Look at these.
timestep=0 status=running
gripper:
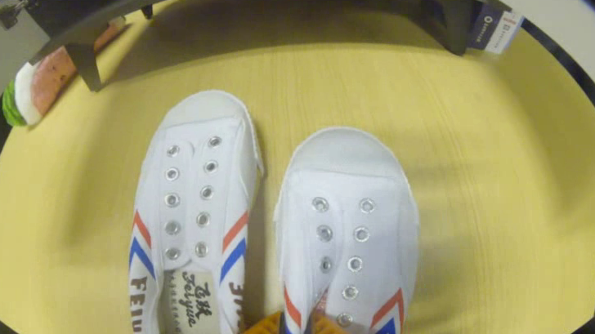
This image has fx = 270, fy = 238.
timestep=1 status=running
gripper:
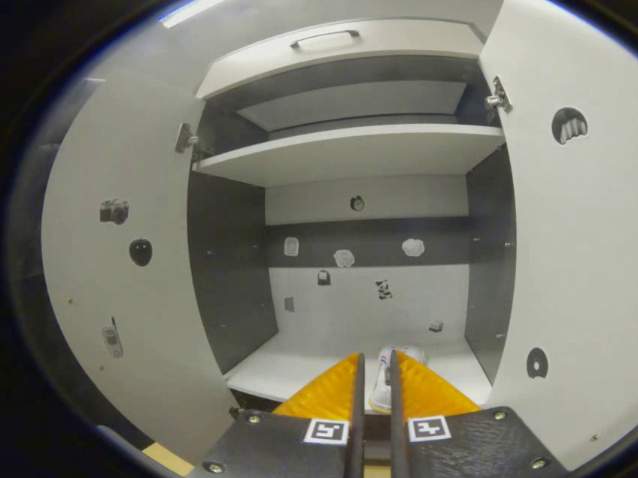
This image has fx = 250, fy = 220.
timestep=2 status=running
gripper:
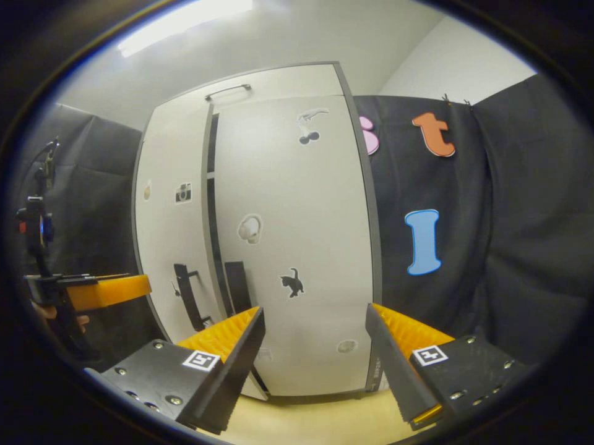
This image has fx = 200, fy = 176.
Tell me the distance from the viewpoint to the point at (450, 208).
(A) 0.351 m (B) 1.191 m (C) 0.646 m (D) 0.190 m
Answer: (C)
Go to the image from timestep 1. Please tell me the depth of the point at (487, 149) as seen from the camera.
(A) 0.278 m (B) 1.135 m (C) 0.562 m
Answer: (A)
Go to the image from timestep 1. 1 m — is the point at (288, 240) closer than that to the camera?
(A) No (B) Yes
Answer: (B)
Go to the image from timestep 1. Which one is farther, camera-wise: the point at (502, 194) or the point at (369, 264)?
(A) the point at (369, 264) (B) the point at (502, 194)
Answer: (A)
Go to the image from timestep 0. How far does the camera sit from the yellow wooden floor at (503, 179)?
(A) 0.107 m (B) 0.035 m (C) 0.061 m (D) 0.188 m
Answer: (D)
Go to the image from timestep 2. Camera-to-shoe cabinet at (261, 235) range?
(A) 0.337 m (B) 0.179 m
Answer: (A)
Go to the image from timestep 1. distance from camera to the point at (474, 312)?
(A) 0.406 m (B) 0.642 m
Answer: (A)
